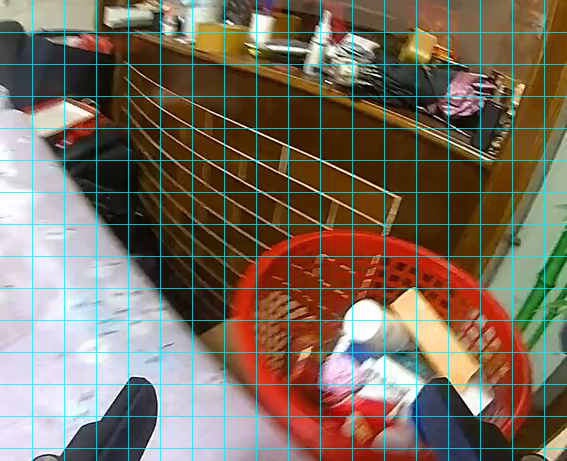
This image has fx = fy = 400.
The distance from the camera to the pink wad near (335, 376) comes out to 25.9 centimetres.
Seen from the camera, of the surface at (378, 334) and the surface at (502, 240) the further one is the surface at (502, 240).
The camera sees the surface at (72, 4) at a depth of 131.0 centimetres.
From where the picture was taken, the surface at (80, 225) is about 32.9 centimetres away.
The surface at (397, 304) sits 29.9 centimetres from the camera.
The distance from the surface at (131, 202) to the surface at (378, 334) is 92.0 centimetres.
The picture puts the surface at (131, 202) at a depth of 103.7 centimetres.
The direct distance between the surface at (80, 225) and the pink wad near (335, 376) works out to 25.5 centimetres.
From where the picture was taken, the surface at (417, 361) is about 26.5 centimetres away.
